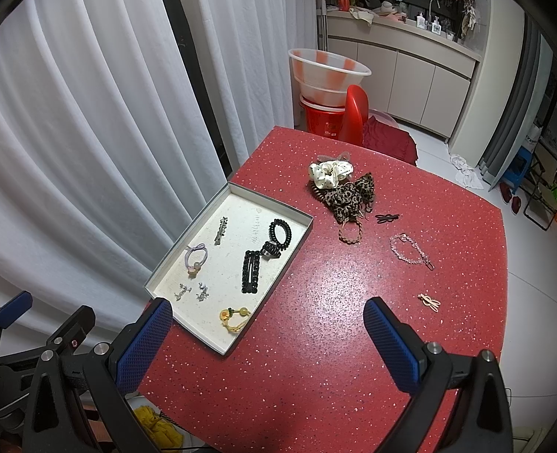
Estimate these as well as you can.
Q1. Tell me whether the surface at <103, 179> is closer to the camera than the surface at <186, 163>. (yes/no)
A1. Yes.

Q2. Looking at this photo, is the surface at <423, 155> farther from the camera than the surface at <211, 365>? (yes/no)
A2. Yes.

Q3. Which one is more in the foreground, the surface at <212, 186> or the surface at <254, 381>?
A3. surface at <254, 381>

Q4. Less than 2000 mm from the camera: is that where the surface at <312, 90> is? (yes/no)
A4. Yes.

